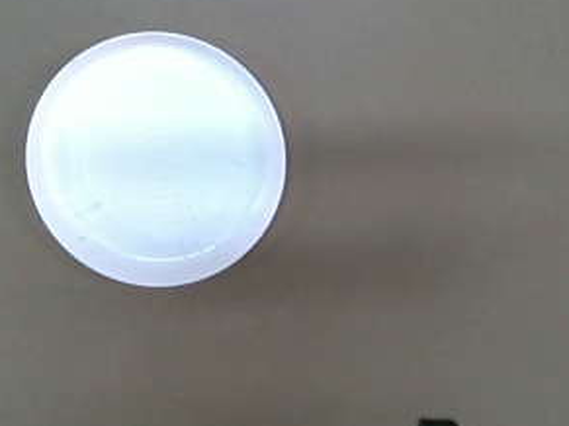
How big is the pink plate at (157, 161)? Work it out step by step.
True span ≈ 18.7 cm
Edge pixels: (26, 159), (286, 159)
Apparent span = 286 - 26 = 260 px
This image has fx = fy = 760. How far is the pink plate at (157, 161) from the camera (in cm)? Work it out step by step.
Distance = focal length * true span / apparent span = 760 * 18.7 / 260 = 54.7 cm
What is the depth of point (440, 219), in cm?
56.5
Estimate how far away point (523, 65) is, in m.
0.544
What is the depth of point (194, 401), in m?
0.593
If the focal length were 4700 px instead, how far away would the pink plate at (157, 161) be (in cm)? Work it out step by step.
Distance = focal length * true span / apparent span = 4700 * 18.7 / 260 = 338.0 cm
